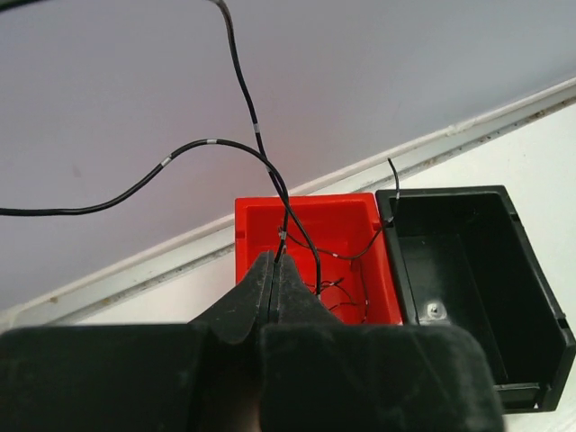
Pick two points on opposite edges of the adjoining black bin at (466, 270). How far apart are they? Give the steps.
Actual span ≈ 19.2 cm
Edge pixels: (424, 189), (528, 411)
Span in the image = √((528 - 424)² + (411 - 189)²) = 245 px
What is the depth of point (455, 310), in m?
0.334
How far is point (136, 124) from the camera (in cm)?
24.2
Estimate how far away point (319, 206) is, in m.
0.302
